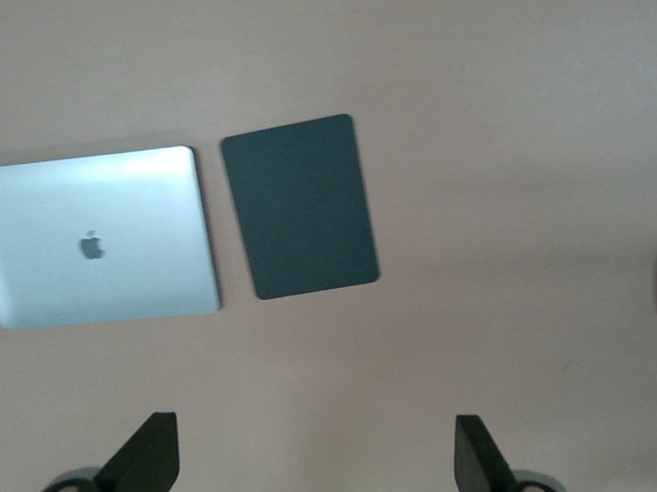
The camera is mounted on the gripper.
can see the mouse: nope
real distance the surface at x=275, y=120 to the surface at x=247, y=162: 2.3 in
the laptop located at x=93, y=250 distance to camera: 23.9 in
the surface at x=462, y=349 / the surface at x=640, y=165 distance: 12.1 in
